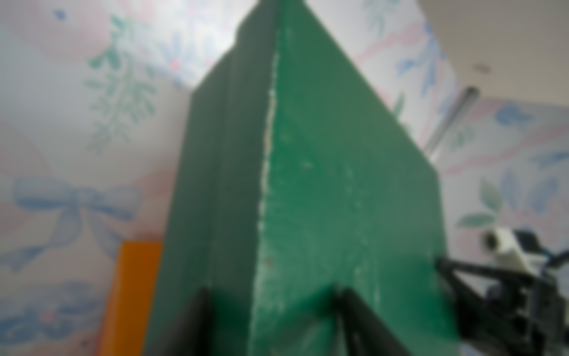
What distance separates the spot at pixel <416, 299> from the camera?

17.8 centimeters

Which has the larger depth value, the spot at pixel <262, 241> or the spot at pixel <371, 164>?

The spot at pixel <371, 164>

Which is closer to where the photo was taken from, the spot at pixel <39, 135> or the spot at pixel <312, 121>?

The spot at pixel <312, 121>

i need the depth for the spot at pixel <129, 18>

25.0 centimeters

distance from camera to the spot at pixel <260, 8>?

10.2 centimeters

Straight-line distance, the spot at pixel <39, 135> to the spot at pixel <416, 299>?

46.2 centimeters

